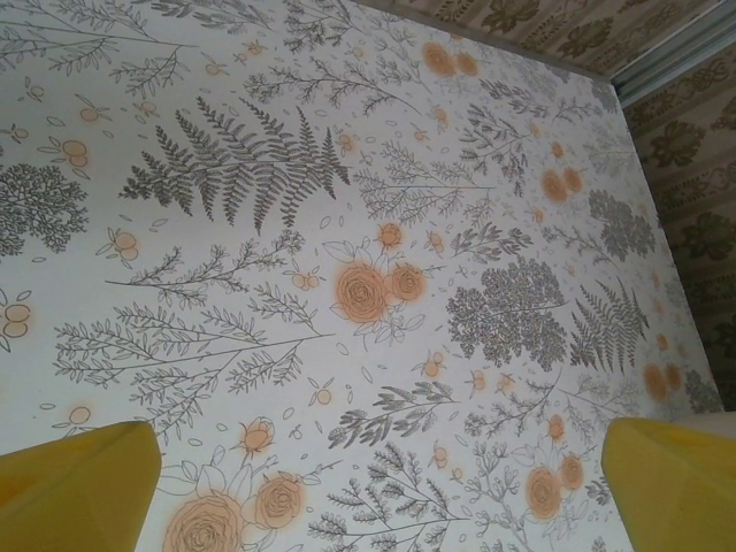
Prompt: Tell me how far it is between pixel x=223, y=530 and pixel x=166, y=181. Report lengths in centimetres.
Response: Around 20.3 cm

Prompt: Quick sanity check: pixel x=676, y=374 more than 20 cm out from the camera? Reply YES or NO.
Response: YES

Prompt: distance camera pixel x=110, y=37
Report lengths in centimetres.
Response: Around 28.0 cm

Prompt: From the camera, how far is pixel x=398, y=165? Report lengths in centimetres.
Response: Around 37.6 cm

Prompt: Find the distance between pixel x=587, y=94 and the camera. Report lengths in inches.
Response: Around 23.0 in

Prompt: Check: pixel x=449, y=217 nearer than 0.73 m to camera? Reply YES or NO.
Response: YES

